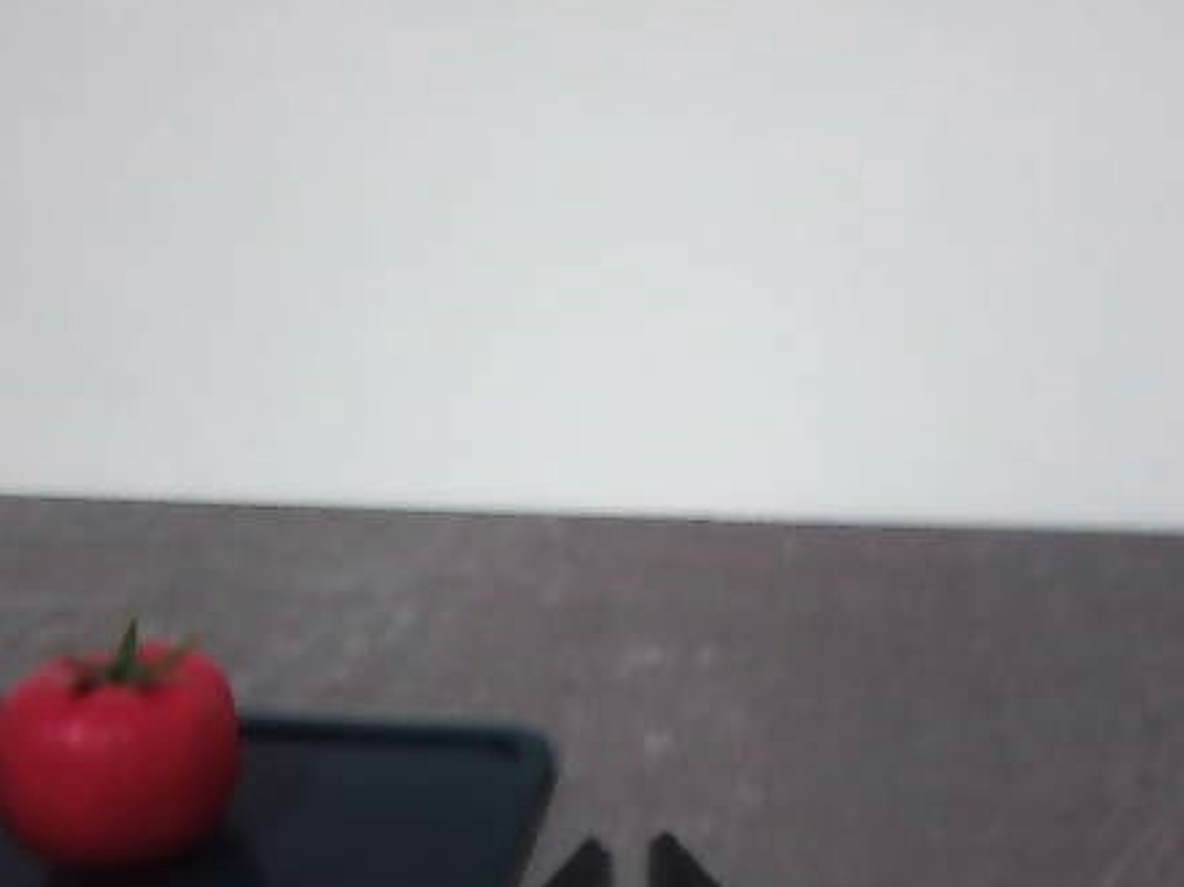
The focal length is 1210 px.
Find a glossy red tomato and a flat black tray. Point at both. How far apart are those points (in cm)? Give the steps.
Glossy red tomato: at (111, 745), depth ≈ 37.8 cm
Flat black tray: at (362, 874), depth ≈ 40.4 cm
Difference in the image plane ≈ 8.5 cm
Depth difference = 40.4 - 37.8 = 2.6 cm
Total distance = √(difference in the image plane² + depth difference²) = √(8.5² + 2.6²) = 8.9 cm
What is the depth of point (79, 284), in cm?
73.3
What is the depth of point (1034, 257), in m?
0.660
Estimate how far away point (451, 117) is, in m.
0.670
